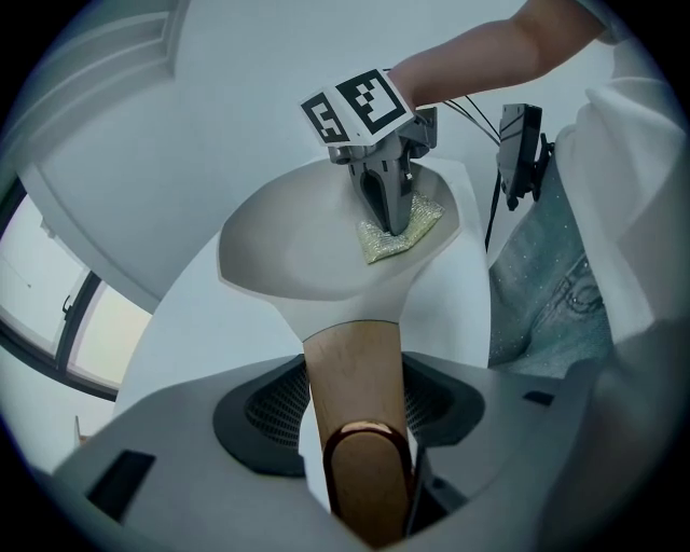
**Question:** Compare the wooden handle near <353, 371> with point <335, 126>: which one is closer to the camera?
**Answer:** wooden handle near <353, 371>

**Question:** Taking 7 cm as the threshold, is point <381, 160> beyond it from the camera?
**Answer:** yes

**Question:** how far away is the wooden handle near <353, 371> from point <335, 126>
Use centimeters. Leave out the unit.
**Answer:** 19.7

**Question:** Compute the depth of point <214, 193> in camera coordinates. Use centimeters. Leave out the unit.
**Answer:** 91.8

